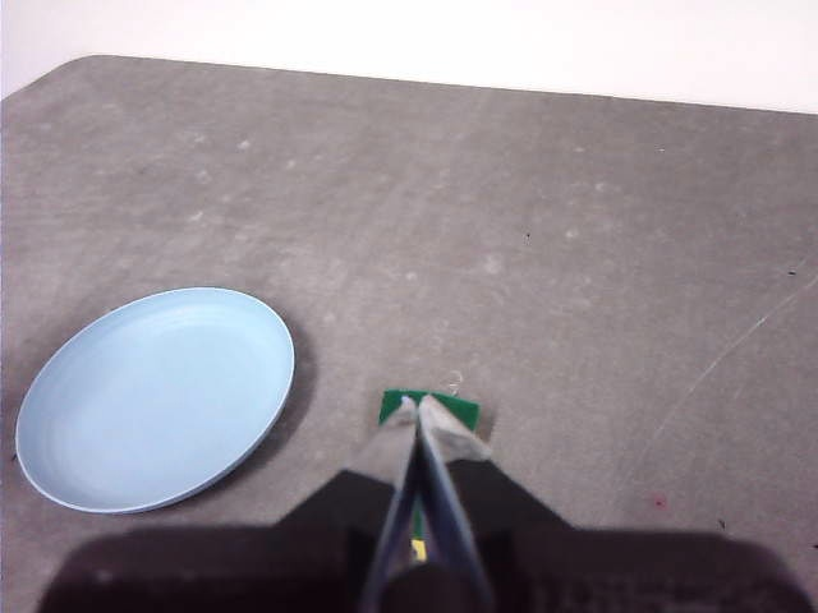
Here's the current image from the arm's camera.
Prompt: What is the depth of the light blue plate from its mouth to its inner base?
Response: ~0.02 meters

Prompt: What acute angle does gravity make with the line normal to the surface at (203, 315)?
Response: ~28 deg

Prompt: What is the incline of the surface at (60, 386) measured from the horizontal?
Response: ~28 deg

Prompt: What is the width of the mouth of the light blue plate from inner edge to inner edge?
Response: ~0.19 meters

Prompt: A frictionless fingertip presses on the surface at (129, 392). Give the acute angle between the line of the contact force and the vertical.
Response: ~2 deg

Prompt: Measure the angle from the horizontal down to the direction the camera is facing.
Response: ~46 deg

